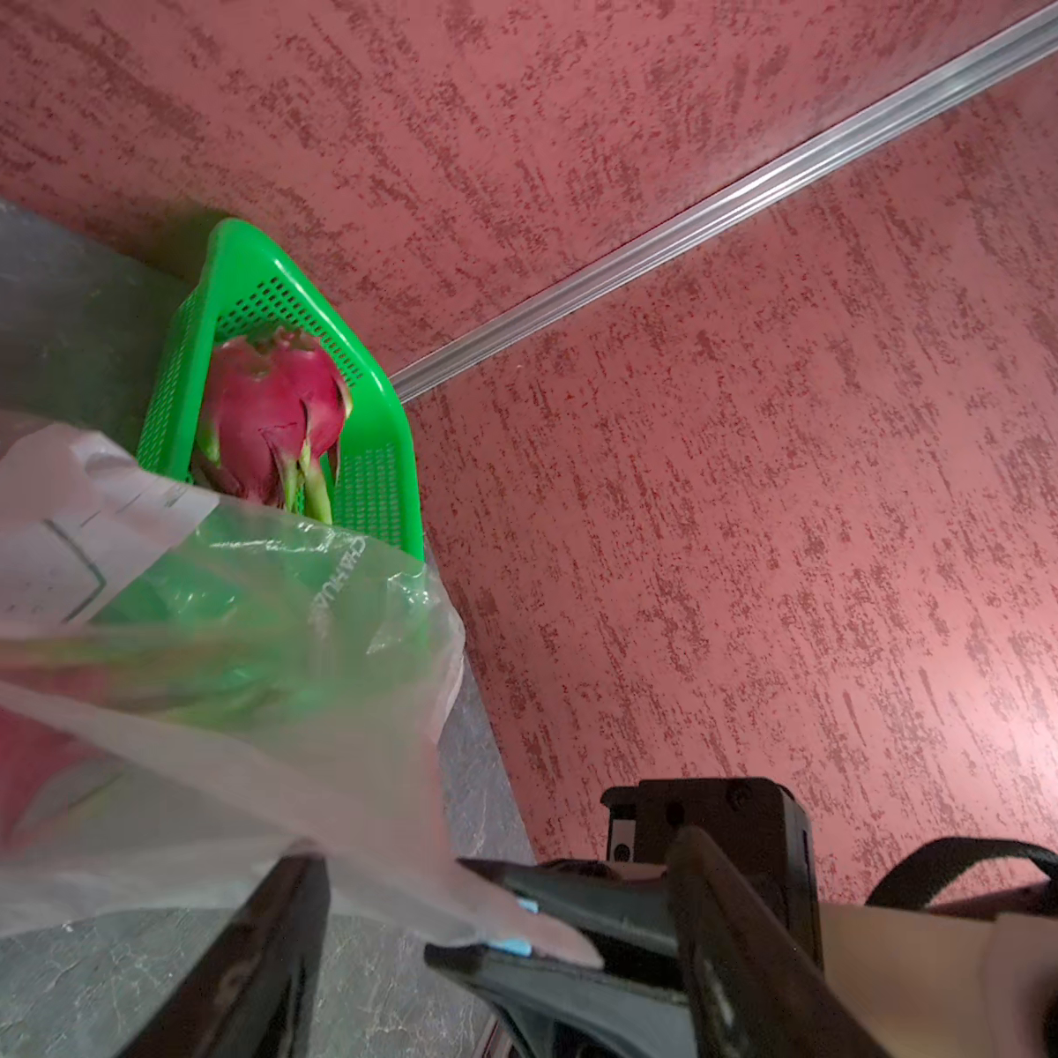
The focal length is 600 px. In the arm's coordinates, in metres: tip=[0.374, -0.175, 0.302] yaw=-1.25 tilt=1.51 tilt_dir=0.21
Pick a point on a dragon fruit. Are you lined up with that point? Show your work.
Dragon fruit: pixel (279, 398)
Spot straight below the gripper: (364, 904)
Error right in the picture: about -0.010 m
Error up in the picture: about 0.370 m
Picture right, in the arm's axes = (cos(yaw), sin(yaw)) = (cos(-1.25), sin(-1.25)) = (0.315, -0.949)
Picture up, in the arm's axes = (-sin(yaw), cos(yaw)) = (0.949, 0.315)
Move = error right * picture right + error up * picture up = -0.010 * (0.315, -0.949) + 0.370 * (0.949, 0.315) = (0.348, 0.126) m
New position = tip + move = (0.374, -0.175) + (0.348, 0.126) = (0.722, -0.049) m
Length of the move = sqrt(0.348^2 + 0.126^2) = 0.370 m
Lined up (within 0.02 m)? 0.370 >= 0.02, so no
